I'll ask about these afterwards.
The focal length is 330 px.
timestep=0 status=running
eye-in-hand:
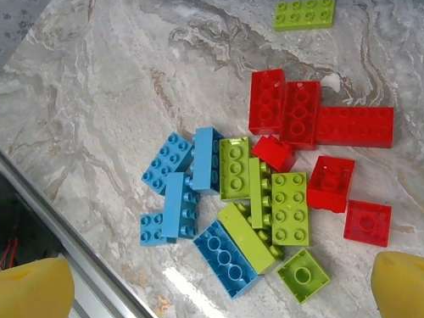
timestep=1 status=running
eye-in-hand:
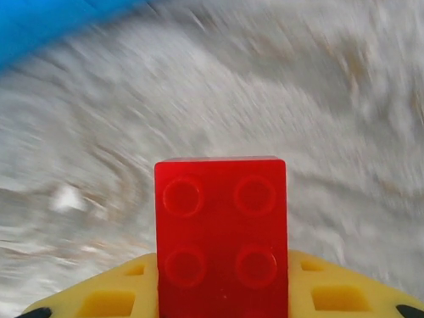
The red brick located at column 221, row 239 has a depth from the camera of 73 mm.
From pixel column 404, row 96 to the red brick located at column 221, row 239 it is 157 mm.
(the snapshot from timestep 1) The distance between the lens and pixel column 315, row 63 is 196 mm.
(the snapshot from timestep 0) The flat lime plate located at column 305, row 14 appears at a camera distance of 346 mm.
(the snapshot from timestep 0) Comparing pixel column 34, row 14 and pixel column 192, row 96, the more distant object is pixel column 34, row 14.
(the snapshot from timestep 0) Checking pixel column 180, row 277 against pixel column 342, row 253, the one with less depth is pixel column 342, row 253.
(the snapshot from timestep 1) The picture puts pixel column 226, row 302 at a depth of 73 mm.
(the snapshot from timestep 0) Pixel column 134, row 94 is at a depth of 432 mm.
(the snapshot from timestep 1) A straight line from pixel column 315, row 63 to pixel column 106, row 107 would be 142 mm long.
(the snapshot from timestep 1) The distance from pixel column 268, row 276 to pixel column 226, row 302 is 11 mm.
